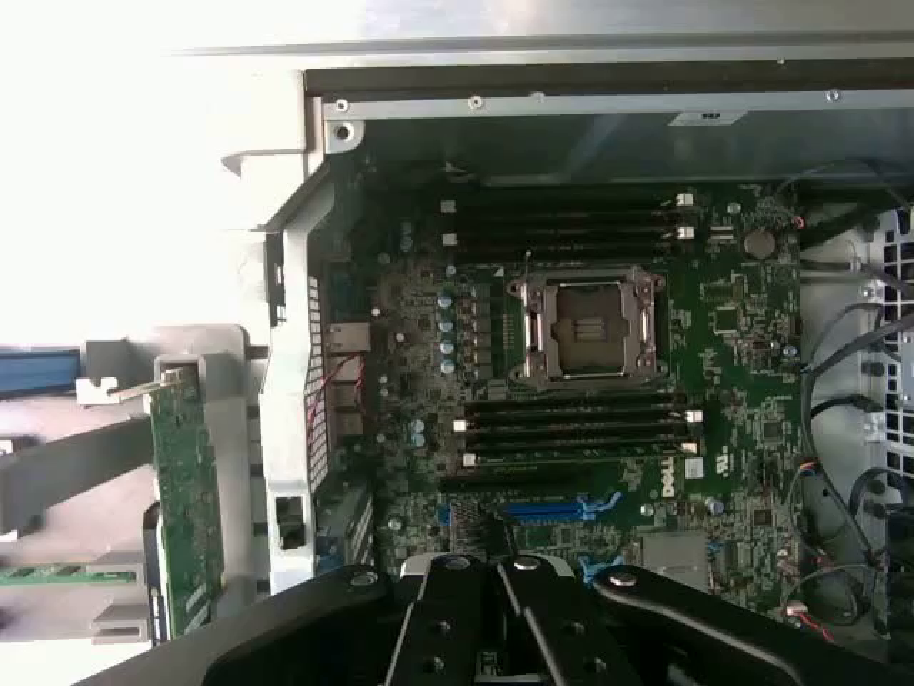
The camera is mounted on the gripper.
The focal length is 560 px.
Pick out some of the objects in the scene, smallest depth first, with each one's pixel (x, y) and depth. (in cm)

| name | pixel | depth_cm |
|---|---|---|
| blue plastic part | [326, 563] | 24.6 |
| blue plastic part | [24, 372] | 28.7 |
| green circuit board | [190, 538] | 31.9 |
| green circuit board | [49, 573] | 35.0 |
| blue plastic part | [581, 510] | 35.7 |
| green circuit board | [449, 337] | 35.8 |

